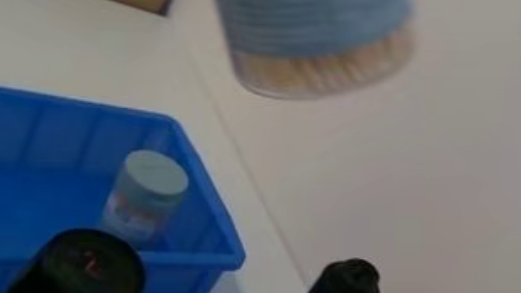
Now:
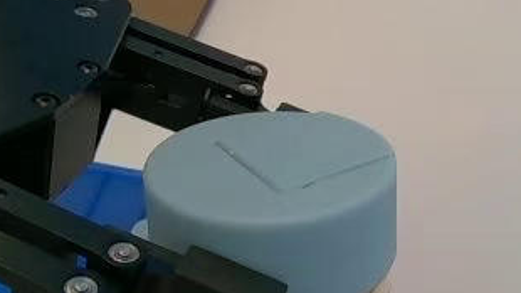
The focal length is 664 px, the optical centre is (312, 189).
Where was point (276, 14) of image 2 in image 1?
out of view
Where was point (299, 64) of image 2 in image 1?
hidden
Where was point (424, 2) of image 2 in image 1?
out of view
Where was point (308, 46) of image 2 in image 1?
out of view
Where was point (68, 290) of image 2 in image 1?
moved
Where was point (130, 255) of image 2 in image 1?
moved
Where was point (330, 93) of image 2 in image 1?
hidden
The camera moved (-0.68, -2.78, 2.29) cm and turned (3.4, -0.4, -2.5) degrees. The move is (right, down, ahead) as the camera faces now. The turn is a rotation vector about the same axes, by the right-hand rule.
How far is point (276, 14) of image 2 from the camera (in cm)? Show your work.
Match in image 1: out of view, so can't triangulate
Depth by eye ≈ 74.4 cm
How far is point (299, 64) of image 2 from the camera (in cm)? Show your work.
Match in image 1: hidden, so can't triangulate
Depth by eye ≈ 69.2 cm
